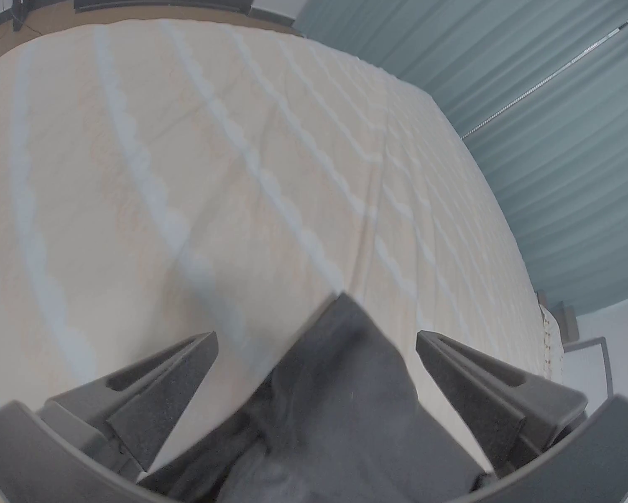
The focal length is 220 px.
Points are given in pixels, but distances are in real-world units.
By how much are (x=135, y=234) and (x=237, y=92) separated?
162 millimetres

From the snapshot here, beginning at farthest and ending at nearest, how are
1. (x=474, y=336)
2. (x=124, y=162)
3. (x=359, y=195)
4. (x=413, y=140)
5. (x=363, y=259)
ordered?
1. (x=413, y=140)
2. (x=474, y=336)
3. (x=359, y=195)
4. (x=363, y=259)
5. (x=124, y=162)

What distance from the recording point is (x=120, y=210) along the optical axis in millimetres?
95

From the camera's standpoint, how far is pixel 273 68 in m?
0.21

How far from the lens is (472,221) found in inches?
17.01

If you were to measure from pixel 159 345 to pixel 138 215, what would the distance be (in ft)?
0.23

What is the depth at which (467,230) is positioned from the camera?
0.39 meters

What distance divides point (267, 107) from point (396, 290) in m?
0.22

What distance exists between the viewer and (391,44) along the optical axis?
1.01 meters

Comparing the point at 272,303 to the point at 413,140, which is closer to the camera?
the point at 272,303

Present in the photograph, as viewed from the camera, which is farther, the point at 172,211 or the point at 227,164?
the point at 227,164

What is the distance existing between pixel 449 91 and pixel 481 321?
139.8 centimetres

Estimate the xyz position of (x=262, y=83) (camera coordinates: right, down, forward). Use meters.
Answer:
(-0.057, -0.181, 0.192)

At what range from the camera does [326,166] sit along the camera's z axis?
0.20m

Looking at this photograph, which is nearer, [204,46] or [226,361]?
[226,361]

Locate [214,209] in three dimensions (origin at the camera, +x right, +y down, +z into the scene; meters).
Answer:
(-0.063, -0.026, 0.128)

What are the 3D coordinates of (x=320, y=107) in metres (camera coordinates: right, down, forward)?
(0.008, -0.181, 0.239)

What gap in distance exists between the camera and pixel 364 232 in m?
0.20

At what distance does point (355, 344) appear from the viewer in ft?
0.46

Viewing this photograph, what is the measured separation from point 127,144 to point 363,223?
0.20m

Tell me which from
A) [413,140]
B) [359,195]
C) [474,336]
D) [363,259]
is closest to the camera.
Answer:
[363,259]

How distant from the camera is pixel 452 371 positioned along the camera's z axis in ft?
0.22

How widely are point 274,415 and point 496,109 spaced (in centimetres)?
161.4
